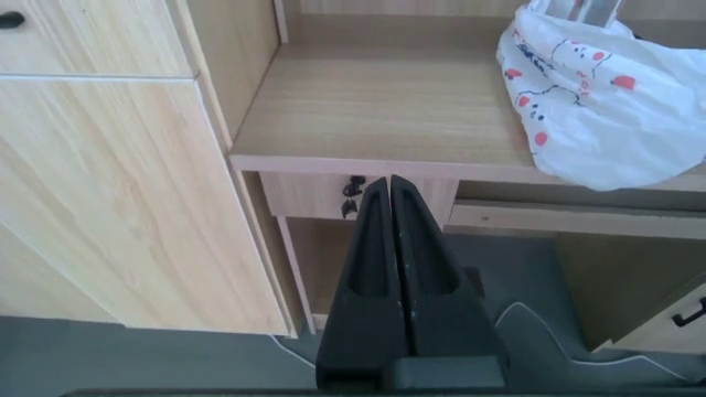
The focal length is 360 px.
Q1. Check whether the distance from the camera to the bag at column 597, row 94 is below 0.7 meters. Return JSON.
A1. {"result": true}

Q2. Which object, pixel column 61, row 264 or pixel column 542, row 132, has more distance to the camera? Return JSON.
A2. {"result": "pixel column 61, row 264"}

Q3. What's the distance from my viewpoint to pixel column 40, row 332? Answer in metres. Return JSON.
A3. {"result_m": 0.891}

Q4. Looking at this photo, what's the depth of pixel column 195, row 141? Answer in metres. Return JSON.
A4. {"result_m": 0.420}

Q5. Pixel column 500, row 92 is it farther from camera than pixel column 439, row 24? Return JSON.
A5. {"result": false}

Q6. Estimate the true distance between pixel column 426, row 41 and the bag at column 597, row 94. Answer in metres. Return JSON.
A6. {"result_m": 0.336}

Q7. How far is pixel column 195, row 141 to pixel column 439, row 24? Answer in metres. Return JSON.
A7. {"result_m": 0.503}

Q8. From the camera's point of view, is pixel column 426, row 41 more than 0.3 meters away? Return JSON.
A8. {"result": true}

